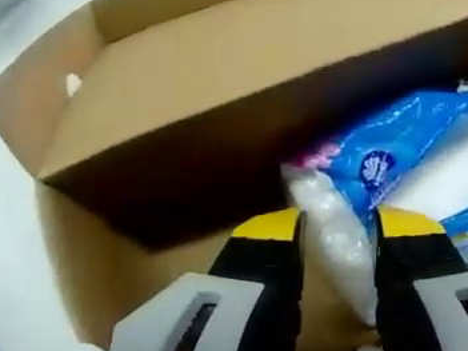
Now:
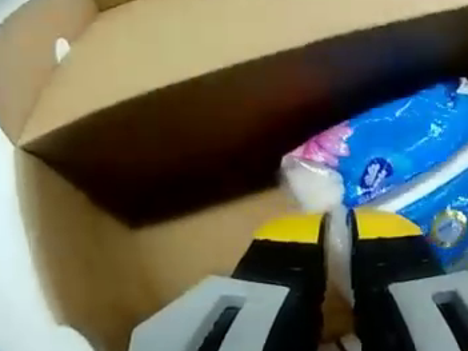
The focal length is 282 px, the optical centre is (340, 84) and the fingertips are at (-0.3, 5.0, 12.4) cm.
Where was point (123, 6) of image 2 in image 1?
[130, 37]
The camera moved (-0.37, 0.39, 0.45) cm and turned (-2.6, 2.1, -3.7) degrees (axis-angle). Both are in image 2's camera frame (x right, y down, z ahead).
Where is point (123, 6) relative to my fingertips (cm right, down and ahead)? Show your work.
Same point in image 1: (130, 37)
Lens distortion: too large to triangulate
Estimated depth ≈ 15.4 cm
Right of the camera ≈ -15.8 cm
Down from the camera ≈ -5.7 cm
Offset = (right, down, depth) − fingertips = (-15.8, -5.7, 15.4) − (-0.3, 5.0, 12.4) = (-15.5, -10.7, 3.0) cm
Between the fingers? no
